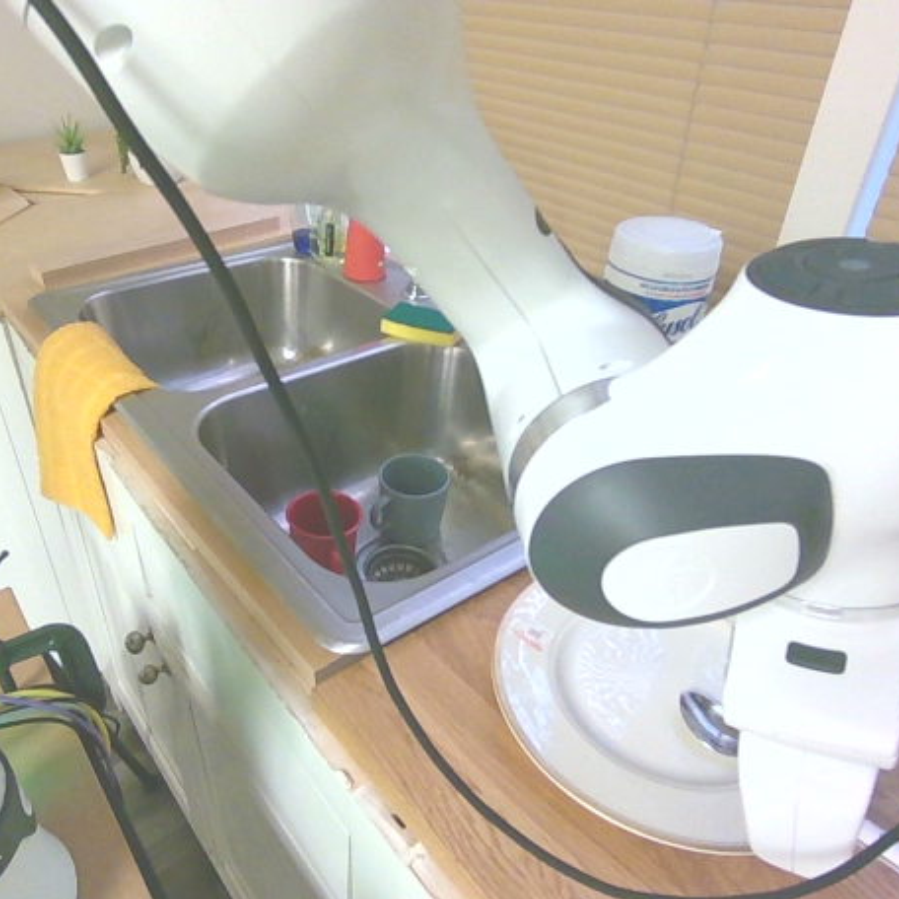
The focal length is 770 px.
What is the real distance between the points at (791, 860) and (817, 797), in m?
0.045
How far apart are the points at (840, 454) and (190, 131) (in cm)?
23.8
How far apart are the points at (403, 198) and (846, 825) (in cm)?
30.9
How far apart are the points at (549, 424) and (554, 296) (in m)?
0.078
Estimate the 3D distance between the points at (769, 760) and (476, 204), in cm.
26.5
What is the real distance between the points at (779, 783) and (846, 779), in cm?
2.5
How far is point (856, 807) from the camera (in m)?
0.306
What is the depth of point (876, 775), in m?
0.305
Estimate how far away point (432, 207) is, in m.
0.322
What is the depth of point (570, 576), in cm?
29.6
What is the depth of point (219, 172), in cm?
22.3
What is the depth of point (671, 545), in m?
0.276
